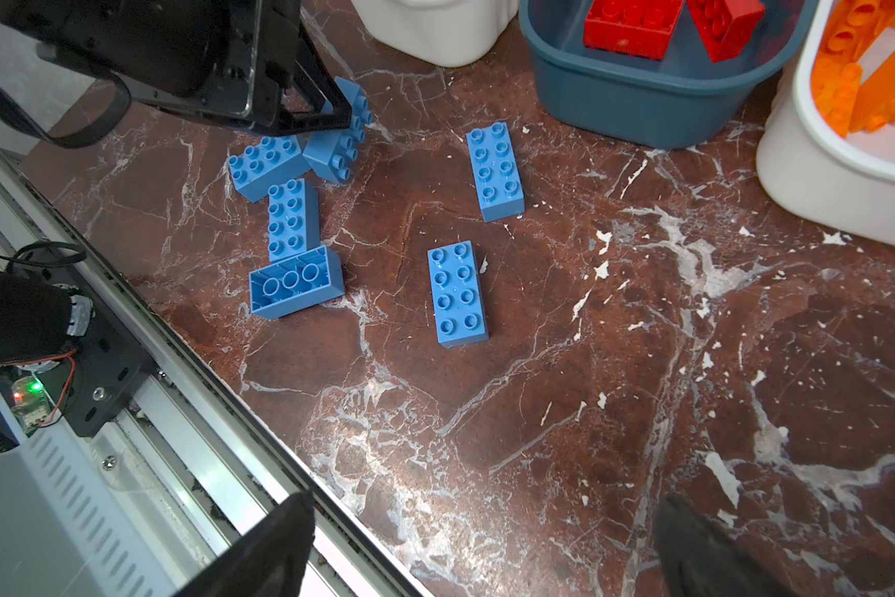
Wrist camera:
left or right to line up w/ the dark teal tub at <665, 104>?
Right

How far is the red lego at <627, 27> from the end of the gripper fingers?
~0.318 metres

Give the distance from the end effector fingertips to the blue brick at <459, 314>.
~0.144 metres

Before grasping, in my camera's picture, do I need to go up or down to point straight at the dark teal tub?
Up

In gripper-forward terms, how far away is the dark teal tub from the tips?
~0.178 metres

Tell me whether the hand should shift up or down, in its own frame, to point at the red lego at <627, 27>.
Up

